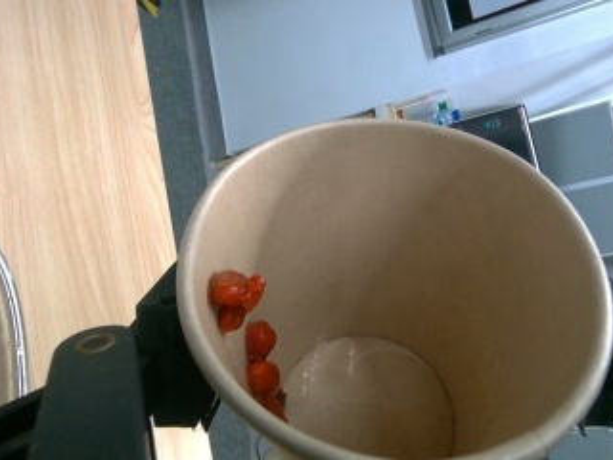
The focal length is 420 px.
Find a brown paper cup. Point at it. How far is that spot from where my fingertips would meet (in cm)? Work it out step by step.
Where the fingertips would meet: pixel (369, 254), depth ≈ 11.2 cm
Brown paper cup: pixel (391, 288), depth ≈ 13.8 cm
Ahead = object depth - fingertip depth = 13.8 - 11.2 = 2.6 cm
Right of the fingertips ≈ 1.0 cm
Down from the fingertips ≈ 1.3 cm
Distance = √(ahead² + right² + down²) = √(2.6² + 1.0² + 1.3²) = 3.1 cm
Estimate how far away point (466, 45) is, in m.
1.325
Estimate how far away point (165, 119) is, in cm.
141.0
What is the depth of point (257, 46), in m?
1.564
